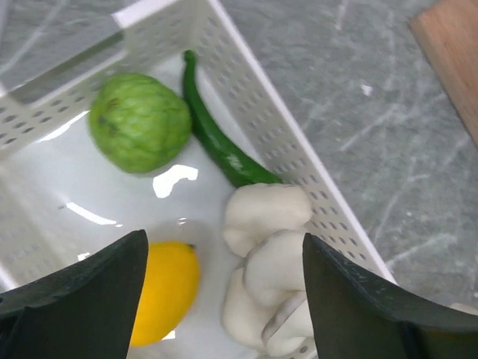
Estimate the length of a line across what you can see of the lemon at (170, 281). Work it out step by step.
Actual size: about 7.5 cm
Edges: (159, 340), (178, 241)
Size in the image = sqrt((178 - 159)^2 + (340 - 241)^2) = 101 px
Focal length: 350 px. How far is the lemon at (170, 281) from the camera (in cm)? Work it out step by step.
Distance from the camera = focal length * actual size / size in the image = 350 * 7.5 / 101 = 26.0 cm
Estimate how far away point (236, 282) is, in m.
0.295
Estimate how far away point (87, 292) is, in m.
0.089
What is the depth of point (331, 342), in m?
0.101
